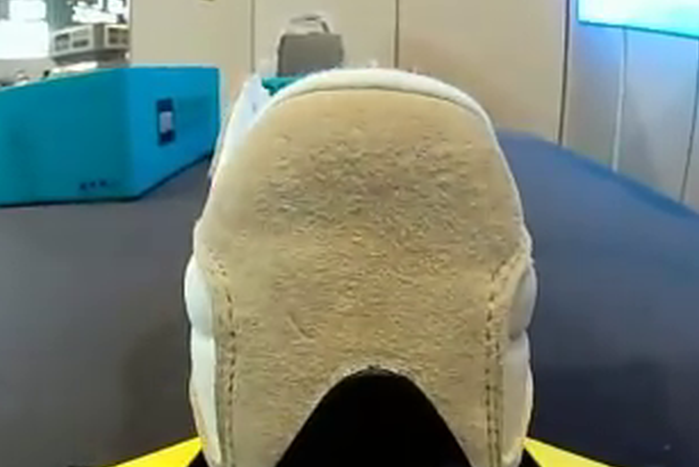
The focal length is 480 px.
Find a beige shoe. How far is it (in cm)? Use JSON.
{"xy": [363, 244], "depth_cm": 8.0}
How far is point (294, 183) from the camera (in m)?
0.079
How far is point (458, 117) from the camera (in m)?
0.080
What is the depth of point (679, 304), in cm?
26.1
